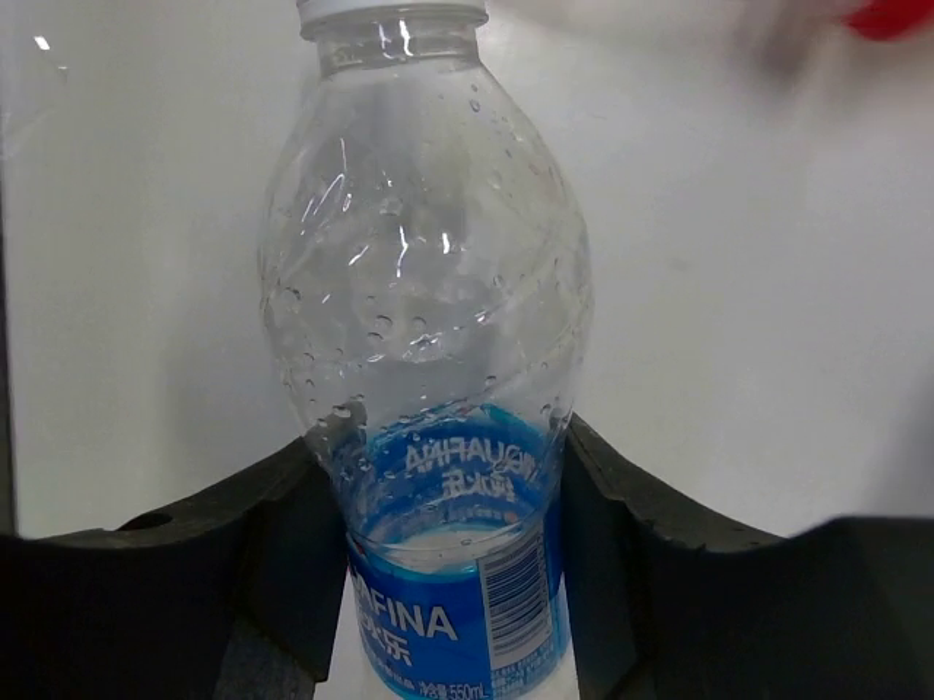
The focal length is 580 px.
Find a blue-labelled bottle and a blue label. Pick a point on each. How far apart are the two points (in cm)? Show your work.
Blue-labelled bottle: at (426, 258), depth ≈ 15.5 cm
Blue label: at (461, 619), depth ≈ 10.1 cm
Offset in the image plane ≈ 7.3 cm
Depth offset = 15.5 − 10.1 = 5.4 cm
Total distance = √(offset in the image plane² + depth offset²) = √(7.3² + 5.4²) = 9.1 cm
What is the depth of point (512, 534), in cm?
10.2
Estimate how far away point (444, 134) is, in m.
0.158
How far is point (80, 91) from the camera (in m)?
0.147
